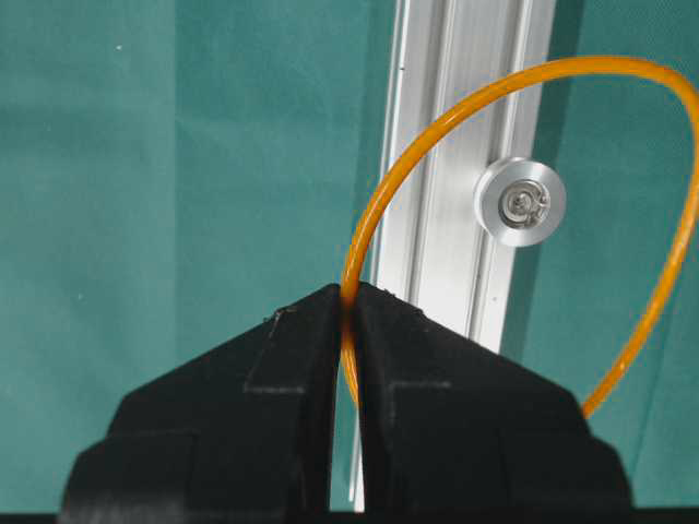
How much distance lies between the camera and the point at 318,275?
1.102 feet

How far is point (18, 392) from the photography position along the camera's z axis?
0.343 metres

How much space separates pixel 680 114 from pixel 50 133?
28.1cm

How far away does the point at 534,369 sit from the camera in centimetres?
36.6

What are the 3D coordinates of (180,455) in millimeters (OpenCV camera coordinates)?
(-16, 18, 71)

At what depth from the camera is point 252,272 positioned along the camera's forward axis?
0.333 metres

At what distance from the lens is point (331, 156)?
0.316 meters

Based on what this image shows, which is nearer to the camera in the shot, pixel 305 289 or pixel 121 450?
pixel 121 450

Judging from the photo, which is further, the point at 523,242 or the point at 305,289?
the point at 305,289

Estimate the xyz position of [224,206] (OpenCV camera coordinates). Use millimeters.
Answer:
(-54, -30, 320)

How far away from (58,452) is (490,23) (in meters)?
0.287

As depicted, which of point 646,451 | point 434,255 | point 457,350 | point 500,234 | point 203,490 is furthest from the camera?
point 646,451

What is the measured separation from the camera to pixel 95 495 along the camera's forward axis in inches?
2.60

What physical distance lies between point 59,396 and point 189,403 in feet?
0.967

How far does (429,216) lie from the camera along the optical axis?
0.300m

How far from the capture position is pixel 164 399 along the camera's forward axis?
0.083 meters

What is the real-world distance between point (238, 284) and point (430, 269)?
0.091 m

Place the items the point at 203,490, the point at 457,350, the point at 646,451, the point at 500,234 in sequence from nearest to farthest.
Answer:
the point at 203,490, the point at 457,350, the point at 500,234, the point at 646,451

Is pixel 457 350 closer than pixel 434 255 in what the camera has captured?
Yes

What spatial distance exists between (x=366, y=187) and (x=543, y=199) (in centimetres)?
8.7

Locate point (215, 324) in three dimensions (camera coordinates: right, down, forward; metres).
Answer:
(-0.062, 0.025, 0.341)

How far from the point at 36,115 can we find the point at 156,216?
0.213ft

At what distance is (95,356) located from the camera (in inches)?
13.41
